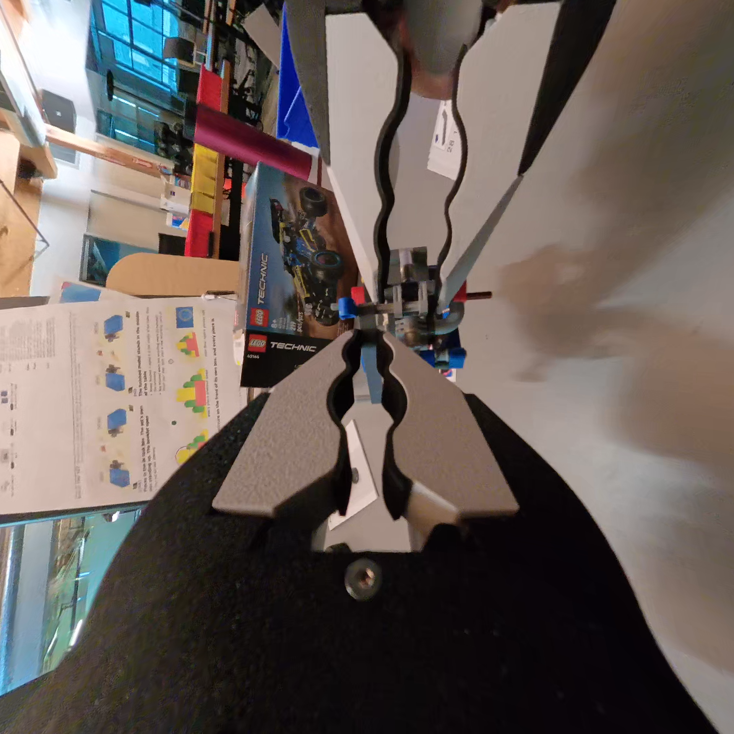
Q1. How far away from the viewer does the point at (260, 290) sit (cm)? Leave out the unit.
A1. 35.9

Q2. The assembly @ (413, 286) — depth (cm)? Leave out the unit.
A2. 14.9

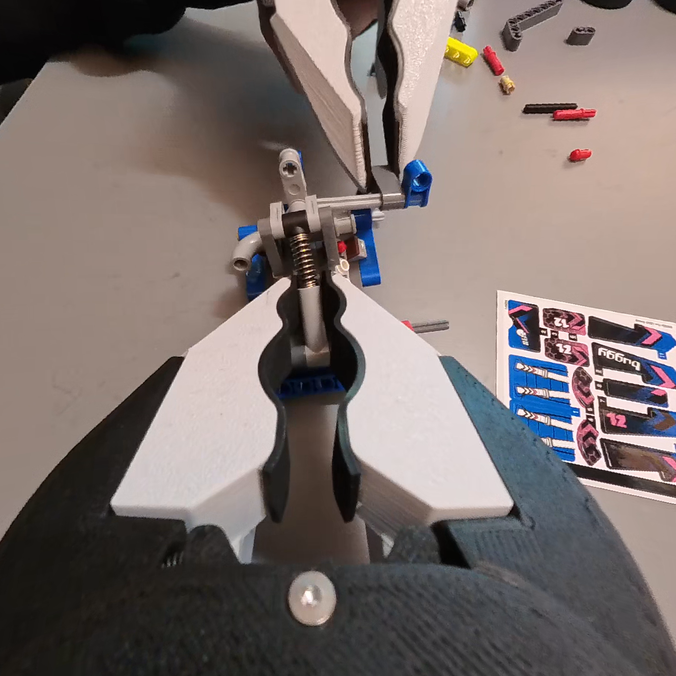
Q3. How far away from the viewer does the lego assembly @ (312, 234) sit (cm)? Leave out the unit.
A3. 13.6

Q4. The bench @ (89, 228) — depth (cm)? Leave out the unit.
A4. 18.7

